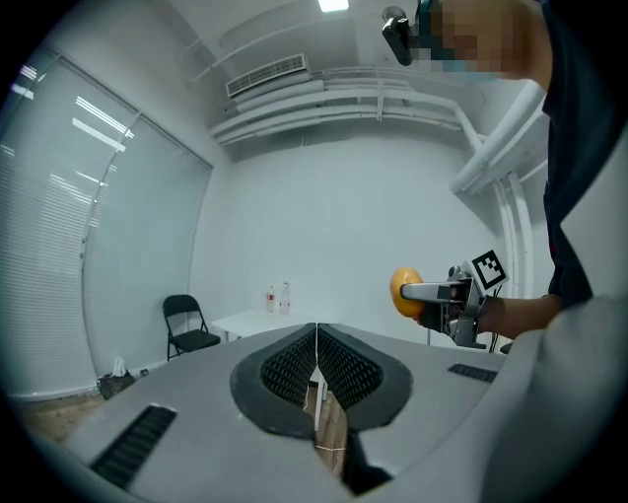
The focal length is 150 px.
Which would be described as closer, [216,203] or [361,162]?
[361,162]

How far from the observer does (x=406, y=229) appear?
3.974 feet

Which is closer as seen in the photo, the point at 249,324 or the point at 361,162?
the point at 249,324

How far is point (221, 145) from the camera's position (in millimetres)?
1646

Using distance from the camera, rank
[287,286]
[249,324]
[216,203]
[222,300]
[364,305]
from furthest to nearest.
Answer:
[216,203] > [222,300] > [287,286] > [364,305] > [249,324]

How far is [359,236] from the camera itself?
1.31 m

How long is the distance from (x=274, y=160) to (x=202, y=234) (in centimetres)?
130.8

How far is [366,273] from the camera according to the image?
124.0 centimetres

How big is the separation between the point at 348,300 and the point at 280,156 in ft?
6.15

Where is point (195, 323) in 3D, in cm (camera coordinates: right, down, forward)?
(-139.1, 85.5, 137.9)

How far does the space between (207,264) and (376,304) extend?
77.79 inches

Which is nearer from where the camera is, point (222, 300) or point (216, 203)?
point (222, 300)

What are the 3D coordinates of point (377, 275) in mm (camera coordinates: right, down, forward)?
(543, 209, 1214)

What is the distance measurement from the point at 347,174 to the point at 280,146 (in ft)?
3.48

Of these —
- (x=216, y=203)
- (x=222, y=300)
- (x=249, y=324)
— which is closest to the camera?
(x=249, y=324)

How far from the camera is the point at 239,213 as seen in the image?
169.4 centimetres

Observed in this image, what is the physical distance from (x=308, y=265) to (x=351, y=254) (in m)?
0.41

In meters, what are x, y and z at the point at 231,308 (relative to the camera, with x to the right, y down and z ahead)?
(-0.935, 0.642, 1.497)

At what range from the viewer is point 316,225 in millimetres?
1420

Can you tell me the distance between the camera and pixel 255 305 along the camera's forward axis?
56.45 inches

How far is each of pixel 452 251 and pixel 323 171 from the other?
152.3 centimetres

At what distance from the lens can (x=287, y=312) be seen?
1327 mm

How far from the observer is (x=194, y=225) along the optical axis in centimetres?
149.1
